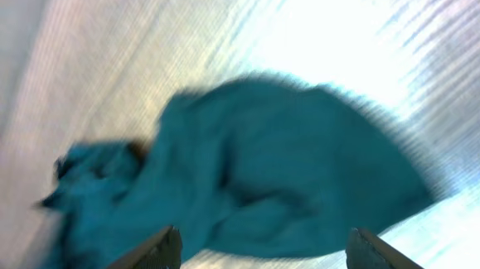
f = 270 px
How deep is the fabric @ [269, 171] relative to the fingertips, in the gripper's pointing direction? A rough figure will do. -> roughly 17 centimeters
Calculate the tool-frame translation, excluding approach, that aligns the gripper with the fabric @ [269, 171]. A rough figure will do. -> 1 centimeter to the right, 7 centimeters down
